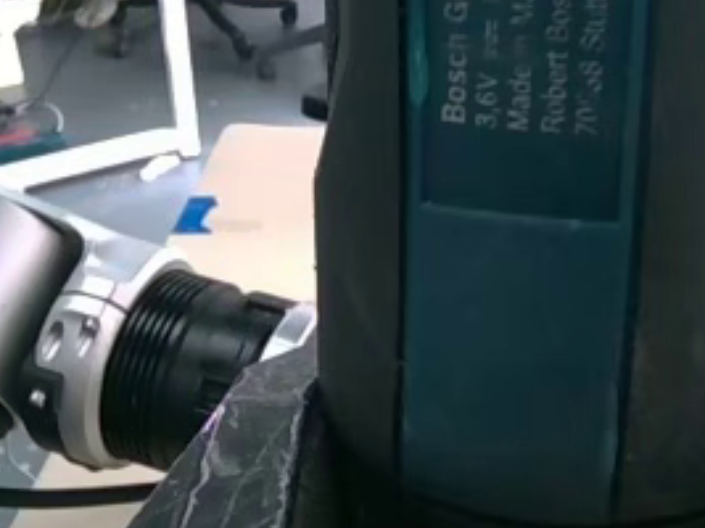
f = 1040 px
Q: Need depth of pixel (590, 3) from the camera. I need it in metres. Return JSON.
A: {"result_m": 0.059}
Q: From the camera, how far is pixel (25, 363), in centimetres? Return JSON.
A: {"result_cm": 29.3}
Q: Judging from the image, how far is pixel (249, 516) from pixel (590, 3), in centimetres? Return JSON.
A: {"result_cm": 3.8}
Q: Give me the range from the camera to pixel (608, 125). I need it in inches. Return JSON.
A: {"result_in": 2.4}
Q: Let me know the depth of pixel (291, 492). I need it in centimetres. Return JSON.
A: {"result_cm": 7.0}
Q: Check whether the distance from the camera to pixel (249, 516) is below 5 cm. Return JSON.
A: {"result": false}
